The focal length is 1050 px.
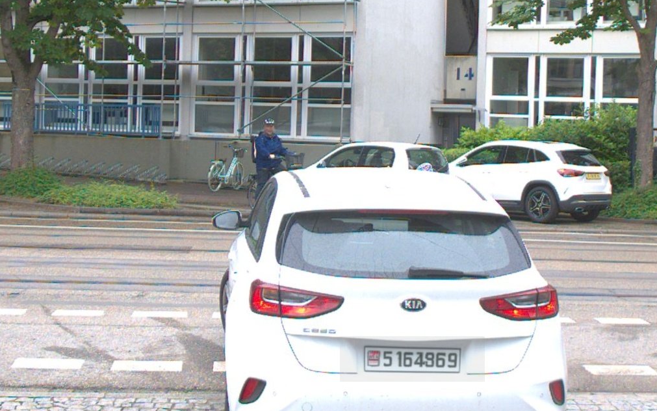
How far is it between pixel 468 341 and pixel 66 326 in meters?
4.73

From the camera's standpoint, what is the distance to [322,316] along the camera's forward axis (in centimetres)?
497

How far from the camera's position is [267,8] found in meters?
30.0

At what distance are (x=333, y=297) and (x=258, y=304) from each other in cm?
43

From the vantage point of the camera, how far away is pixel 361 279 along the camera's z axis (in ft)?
16.2

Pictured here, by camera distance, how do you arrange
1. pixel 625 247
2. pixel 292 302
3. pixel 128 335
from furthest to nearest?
pixel 625 247 > pixel 128 335 > pixel 292 302

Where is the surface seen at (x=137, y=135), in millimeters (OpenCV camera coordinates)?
(-5834, -2036, 31908)

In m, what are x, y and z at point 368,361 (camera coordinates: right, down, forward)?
(0.18, 0.68, 4.88)

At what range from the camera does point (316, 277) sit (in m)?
5.01

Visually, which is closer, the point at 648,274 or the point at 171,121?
the point at 648,274

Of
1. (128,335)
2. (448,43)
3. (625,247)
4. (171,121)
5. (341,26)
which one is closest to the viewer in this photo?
(128,335)

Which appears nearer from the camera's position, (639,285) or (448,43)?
(639,285)

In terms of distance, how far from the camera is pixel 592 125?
28297mm

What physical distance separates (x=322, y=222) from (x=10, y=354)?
3.70 m

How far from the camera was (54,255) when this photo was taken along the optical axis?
41.9 ft

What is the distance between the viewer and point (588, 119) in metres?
33.7

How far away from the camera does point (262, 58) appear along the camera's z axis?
3541 centimetres

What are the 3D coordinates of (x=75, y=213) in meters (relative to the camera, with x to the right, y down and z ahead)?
(-4.63, 0.14, 19.17)

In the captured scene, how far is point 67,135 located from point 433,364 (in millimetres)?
29248

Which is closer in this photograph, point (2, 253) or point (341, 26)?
point (2, 253)

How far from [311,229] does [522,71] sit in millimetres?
35572

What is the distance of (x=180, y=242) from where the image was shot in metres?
14.6

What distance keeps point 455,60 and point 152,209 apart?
18.9m
